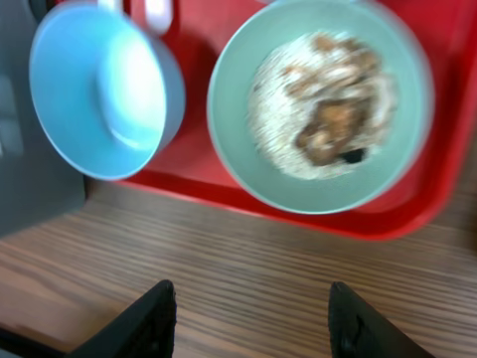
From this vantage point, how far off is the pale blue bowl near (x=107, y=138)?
It's 10.9 in away.
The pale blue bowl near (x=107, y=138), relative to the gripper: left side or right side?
My answer: left.
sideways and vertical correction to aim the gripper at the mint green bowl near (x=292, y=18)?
0.9 in right and 3.1 in up, then it's aligned.
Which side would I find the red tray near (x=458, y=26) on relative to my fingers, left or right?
I'd say right.
